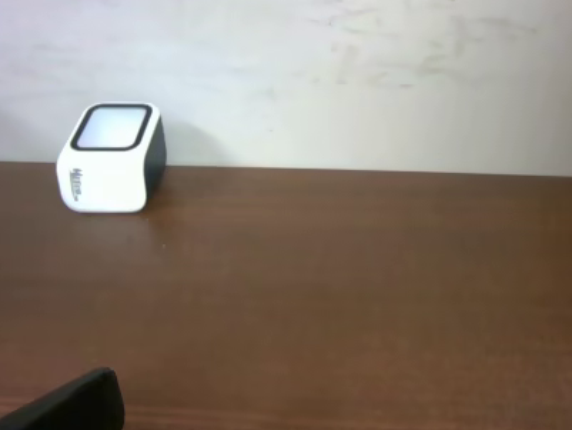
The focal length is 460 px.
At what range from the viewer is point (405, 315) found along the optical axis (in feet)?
1.189

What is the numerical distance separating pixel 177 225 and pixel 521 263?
0.351 m

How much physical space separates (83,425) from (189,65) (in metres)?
0.552

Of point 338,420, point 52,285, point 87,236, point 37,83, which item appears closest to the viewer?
point 338,420

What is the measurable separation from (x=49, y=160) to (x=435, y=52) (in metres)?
0.532

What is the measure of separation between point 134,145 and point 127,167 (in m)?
0.032

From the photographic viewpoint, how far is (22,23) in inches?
23.27

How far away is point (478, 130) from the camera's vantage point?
578mm

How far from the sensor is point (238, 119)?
2.014 feet

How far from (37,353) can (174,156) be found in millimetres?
352

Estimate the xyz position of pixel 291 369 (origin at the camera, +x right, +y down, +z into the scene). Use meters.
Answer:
(0.005, 0.107, 0.320)

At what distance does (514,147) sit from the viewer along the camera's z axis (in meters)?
0.584

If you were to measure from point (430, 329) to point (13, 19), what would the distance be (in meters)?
0.585

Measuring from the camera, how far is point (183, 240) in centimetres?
47.7

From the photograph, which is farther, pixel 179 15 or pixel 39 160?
pixel 39 160

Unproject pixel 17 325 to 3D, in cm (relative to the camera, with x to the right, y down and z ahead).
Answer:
(-20.1, 8.4, 37.8)

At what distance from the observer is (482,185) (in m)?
0.574

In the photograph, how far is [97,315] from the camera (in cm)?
38.3

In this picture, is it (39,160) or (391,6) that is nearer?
(391,6)

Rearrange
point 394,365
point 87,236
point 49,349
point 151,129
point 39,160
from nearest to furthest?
point 394,365, point 49,349, point 87,236, point 151,129, point 39,160

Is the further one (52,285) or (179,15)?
(179,15)

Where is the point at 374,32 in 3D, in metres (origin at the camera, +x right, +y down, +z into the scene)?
(0.105, -0.215, 0.539)

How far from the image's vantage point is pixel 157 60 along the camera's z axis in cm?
59.2
